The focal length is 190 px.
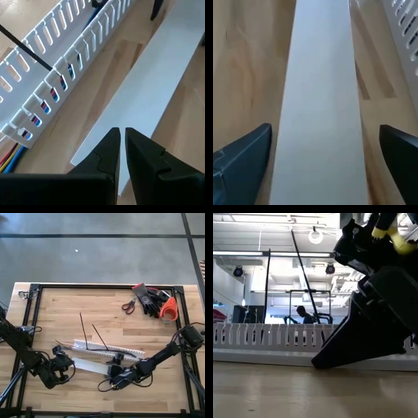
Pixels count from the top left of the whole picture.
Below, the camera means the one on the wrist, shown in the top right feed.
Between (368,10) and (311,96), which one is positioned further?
(368,10)

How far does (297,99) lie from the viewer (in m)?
0.117

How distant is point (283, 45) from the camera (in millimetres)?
137

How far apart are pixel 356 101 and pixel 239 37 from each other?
0.096 metres

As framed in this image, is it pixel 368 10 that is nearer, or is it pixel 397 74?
pixel 397 74

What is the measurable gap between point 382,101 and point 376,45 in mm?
54

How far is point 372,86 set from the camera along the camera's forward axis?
133 millimetres

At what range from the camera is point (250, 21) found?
14.3 cm

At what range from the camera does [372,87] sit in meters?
0.133

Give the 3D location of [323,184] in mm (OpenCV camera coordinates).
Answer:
(4, 43, 97)

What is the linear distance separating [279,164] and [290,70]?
0.061 metres

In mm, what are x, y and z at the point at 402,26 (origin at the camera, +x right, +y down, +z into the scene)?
(74, -65, 160)

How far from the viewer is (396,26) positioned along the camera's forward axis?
165mm

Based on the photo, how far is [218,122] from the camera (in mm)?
102

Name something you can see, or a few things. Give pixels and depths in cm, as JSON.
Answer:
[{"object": "flat white strip", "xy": [321, 85], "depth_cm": 12.6}]

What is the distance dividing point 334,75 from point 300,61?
2.6cm

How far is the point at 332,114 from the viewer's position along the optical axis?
0.117 meters
